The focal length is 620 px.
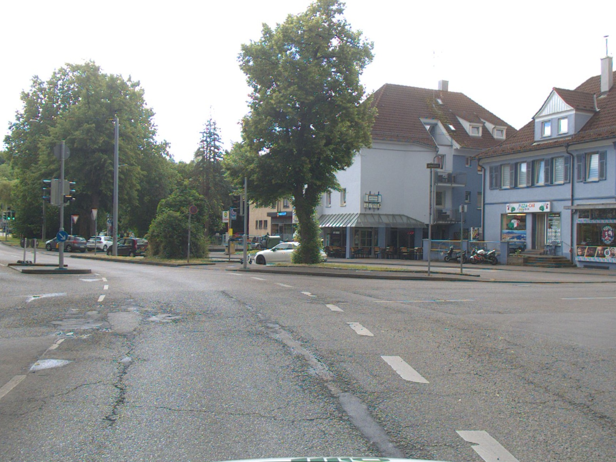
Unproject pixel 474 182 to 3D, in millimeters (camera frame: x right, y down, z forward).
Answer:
(14072, -3924, 52452)

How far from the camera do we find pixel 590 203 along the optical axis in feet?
122

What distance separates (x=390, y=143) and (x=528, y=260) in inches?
589

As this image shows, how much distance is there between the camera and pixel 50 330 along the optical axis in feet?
33.2

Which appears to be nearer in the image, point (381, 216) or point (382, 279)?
point (382, 279)

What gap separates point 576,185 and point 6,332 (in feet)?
116

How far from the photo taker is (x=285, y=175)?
30.7 metres

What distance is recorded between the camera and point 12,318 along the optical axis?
1166cm

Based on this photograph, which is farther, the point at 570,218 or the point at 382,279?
the point at 570,218

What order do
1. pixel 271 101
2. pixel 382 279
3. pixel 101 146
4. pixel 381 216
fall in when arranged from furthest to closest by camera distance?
pixel 101 146 > pixel 381 216 > pixel 271 101 > pixel 382 279

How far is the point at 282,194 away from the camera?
29290mm

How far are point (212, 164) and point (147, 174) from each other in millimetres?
11423

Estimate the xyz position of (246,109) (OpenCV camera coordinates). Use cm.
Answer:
(-267, -508, 2711)

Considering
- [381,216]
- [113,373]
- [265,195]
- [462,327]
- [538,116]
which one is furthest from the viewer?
[381,216]

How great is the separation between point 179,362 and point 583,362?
5075 mm

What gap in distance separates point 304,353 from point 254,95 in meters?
23.0

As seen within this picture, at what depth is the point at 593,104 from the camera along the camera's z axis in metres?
40.0

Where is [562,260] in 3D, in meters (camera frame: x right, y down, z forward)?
(15.50, 1.72, 37.85)

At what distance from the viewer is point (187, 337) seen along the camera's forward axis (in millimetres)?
9293

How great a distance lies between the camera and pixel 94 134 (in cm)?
6136

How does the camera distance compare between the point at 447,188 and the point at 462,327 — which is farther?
the point at 447,188

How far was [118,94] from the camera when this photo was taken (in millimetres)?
65012

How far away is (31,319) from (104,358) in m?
4.42
